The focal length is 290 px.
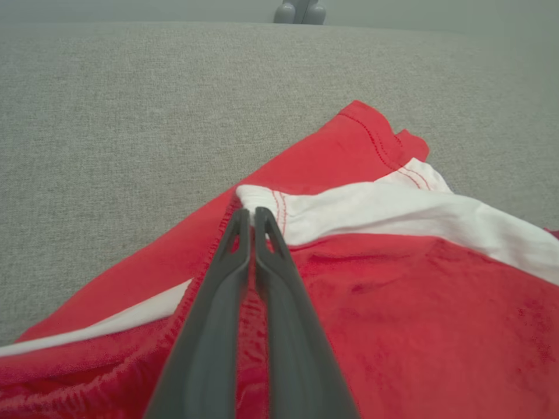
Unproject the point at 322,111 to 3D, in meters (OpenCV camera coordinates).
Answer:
(0.034, -0.078, 0.228)

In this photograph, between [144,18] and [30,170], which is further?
[144,18]

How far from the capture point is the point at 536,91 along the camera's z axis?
1.068 feet

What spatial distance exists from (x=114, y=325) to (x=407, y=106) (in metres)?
0.27

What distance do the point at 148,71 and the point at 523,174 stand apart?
31.5cm

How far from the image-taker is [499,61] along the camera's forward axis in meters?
0.34

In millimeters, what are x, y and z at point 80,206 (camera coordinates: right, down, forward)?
(-114, -1, 149)

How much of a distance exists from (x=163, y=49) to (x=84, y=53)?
6.5cm

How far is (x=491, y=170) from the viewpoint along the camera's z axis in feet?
0.79

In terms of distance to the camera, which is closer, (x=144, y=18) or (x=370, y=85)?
(x=370, y=85)

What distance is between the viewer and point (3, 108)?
0.17 m

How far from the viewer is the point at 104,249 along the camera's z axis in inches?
5.63

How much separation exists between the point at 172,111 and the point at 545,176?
0.31 meters

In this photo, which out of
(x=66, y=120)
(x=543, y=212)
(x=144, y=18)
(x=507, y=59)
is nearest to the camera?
(x=66, y=120)

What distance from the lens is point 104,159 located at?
0.17 metres

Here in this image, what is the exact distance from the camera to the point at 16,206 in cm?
14.0

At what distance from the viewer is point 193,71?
22.0 cm

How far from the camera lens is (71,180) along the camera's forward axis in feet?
0.51

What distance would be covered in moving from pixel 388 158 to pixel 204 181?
123 mm

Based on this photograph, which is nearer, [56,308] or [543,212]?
[56,308]

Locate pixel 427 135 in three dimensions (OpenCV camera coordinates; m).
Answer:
(0.119, -0.060, 0.242)

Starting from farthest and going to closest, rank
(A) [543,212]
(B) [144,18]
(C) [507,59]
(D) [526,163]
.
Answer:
(B) [144,18]
(C) [507,59]
(D) [526,163]
(A) [543,212]

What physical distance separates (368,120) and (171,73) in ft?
0.51
